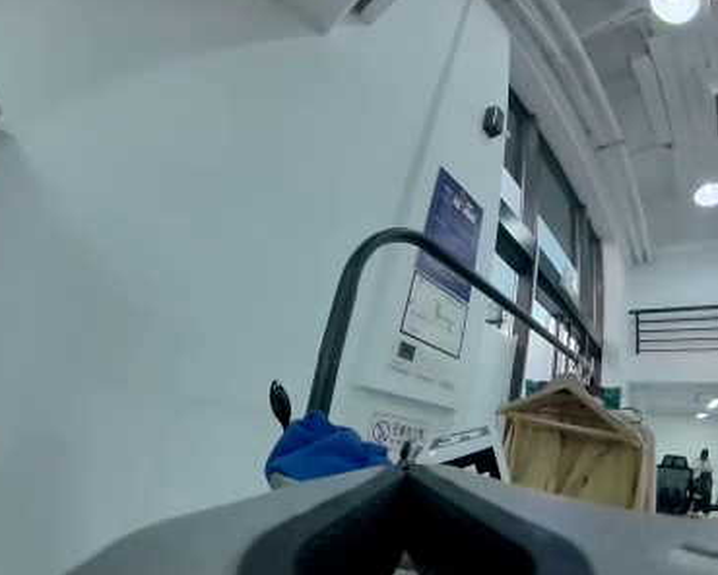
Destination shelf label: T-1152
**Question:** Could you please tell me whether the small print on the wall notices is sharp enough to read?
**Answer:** No, the small print is too blurry to read.

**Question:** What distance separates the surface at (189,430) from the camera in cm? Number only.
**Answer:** 54

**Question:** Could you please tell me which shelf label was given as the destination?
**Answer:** The destination shelf label is T-1152.

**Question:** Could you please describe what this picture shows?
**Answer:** It is a tilted indoor view of a white wall with posters, a dark curved clothes rail with hangers, tall windows and a gripper along the bottom edge.

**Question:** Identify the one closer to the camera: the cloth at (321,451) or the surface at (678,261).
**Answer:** cloth at (321,451)

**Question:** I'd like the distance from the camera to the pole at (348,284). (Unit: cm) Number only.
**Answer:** 33

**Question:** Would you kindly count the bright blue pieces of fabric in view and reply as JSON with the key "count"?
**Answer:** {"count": 1}

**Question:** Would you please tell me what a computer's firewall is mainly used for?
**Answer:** Filtering network traffic

